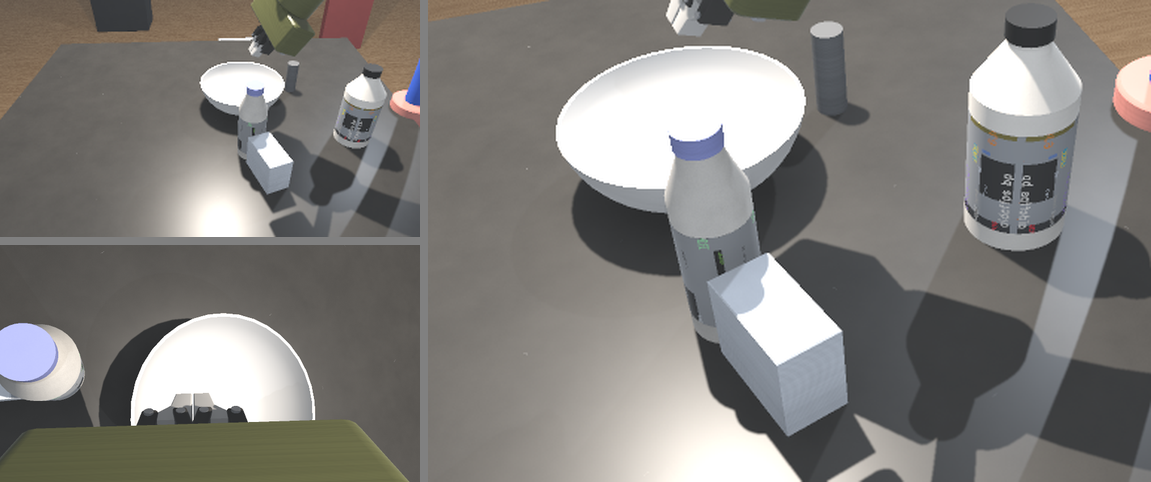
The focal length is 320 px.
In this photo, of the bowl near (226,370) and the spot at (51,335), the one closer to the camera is the spot at (51,335).
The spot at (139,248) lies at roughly three hundred forty millimetres from the camera.
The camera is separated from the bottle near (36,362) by one hundred sixty-one millimetres.
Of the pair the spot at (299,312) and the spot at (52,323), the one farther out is the spot at (299,312).
